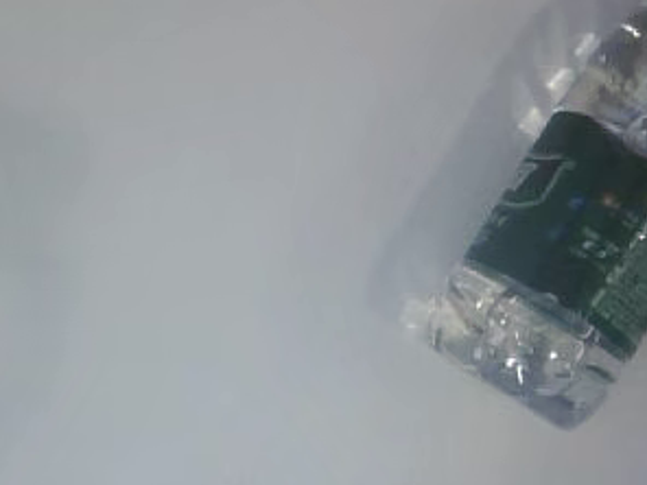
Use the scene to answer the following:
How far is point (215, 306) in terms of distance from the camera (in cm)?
37.0

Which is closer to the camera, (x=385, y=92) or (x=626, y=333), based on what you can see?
(x=626, y=333)

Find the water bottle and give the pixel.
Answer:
[624, 186]

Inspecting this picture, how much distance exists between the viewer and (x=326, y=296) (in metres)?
0.368

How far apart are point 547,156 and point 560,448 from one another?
10.3cm

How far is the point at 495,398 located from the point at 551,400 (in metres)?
0.050

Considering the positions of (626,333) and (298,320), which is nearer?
(626,333)

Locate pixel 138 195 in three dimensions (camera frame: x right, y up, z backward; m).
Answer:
(-0.063, 0.016, -0.376)

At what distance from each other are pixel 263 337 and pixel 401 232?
59 millimetres

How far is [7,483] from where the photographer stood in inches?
14.60

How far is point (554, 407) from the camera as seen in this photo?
12.30 inches

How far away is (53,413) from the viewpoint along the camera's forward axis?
372 mm

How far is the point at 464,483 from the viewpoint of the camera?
1.176 feet

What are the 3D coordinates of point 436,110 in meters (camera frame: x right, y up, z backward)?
(0.039, 0.045, -0.370)

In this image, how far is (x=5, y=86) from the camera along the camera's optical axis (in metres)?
0.383

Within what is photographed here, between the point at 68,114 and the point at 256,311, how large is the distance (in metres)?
0.094

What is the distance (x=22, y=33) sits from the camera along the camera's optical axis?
1.259ft
